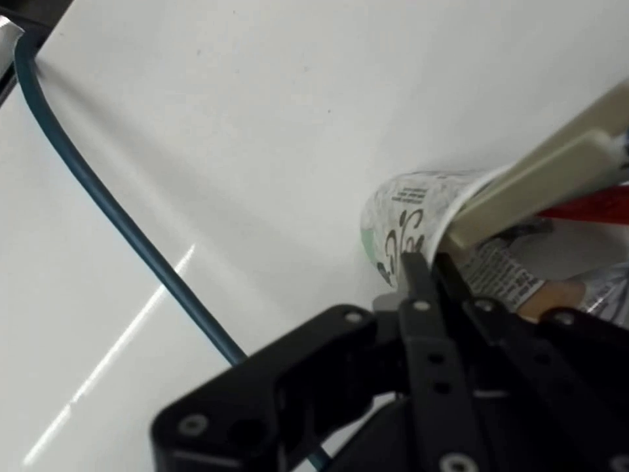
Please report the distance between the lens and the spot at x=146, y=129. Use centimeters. 28.1 cm
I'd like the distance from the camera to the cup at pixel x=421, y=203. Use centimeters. 19.1 cm
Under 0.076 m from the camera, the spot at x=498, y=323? no
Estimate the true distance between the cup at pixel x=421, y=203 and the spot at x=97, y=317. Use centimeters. 22.4 cm
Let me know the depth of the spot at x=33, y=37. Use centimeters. 26.8 cm
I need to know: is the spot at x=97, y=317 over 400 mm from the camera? no
